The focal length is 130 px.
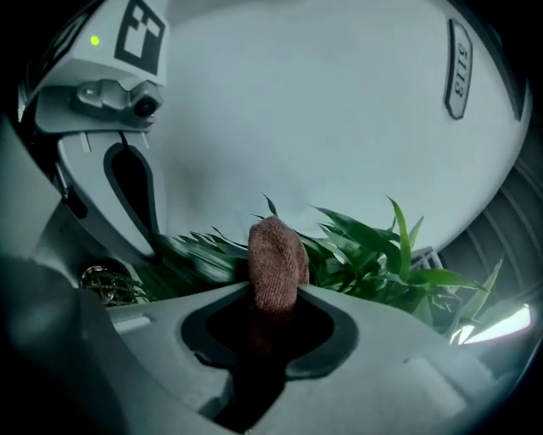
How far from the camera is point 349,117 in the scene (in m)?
0.17

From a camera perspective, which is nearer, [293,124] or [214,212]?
[293,124]

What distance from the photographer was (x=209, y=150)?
8.31 inches

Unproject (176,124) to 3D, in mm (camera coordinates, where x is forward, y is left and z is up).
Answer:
(167, 175, 167)

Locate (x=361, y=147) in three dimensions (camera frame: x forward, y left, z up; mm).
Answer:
(203, -173, 138)

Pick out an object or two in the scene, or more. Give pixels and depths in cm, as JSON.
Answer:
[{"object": "cloth", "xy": [277, 260], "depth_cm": 8.8}]

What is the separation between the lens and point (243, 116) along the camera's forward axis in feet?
0.57

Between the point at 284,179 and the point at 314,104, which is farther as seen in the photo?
the point at 284,179

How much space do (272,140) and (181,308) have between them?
24.3 cm

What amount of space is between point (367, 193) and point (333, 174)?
12.2 centimetres

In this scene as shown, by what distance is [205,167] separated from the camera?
0.24 metres

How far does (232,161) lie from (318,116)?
17.5 centimetres

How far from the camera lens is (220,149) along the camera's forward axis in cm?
21.1

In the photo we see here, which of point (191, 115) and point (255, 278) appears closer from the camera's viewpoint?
point (255, 278)

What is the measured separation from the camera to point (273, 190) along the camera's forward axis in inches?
11.18

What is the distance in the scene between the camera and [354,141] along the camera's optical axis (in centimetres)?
19.7

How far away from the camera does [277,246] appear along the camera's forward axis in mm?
93

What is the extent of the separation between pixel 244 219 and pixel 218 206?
8.1 cm
